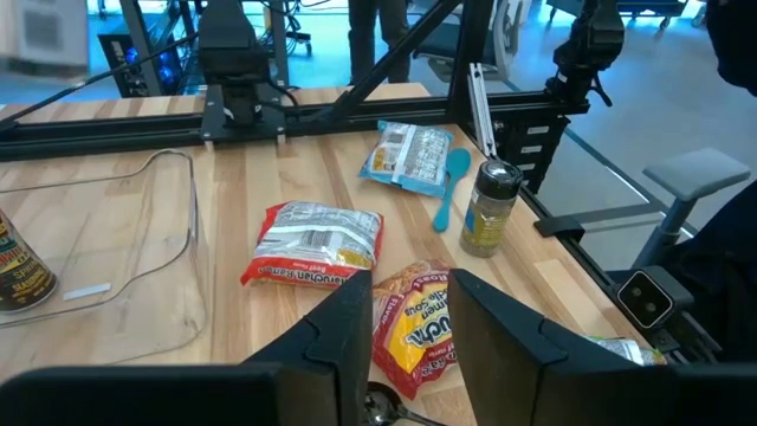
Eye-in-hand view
**Is the breadth of the spice bottle near x=500, y=176 smaller than 6 centimeters? Reply YES or NO.**
YES

**Looking at this picture, how long is the spice bottle near x=500, y=176, in centimeters?**
Approx. 11.1 centimeters

**Which one's nearer, the crinkled yellow Maruchan ramen packet near x=414, y=348 or the spice bottle near x=500, y=176?**
The crinkled yellow Maruchan ramen packet

